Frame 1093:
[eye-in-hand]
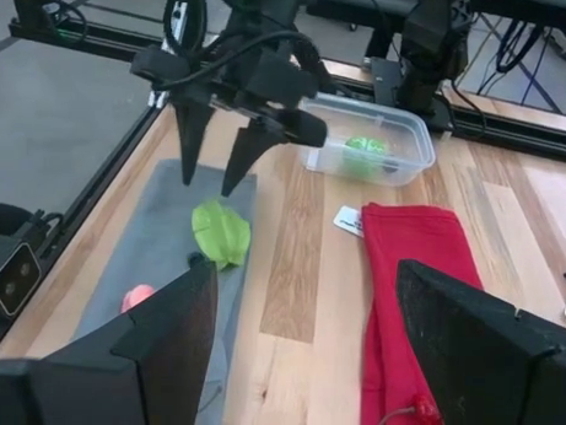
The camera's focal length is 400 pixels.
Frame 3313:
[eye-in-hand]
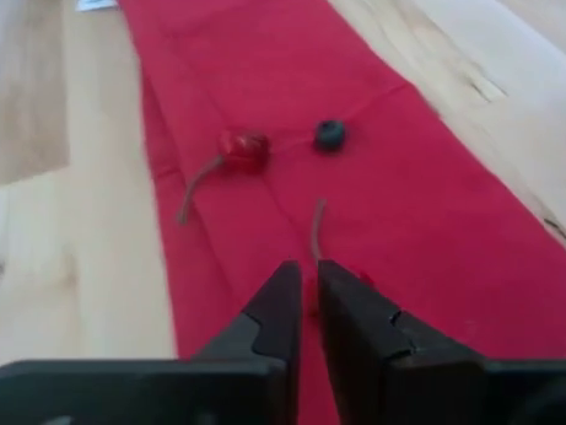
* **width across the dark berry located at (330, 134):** 0.5 inches
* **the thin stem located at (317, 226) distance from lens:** 6.3 inches
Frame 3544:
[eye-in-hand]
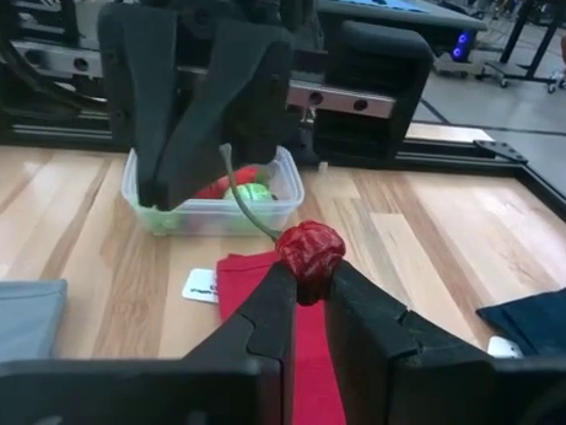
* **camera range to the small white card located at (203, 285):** 13.6 inches
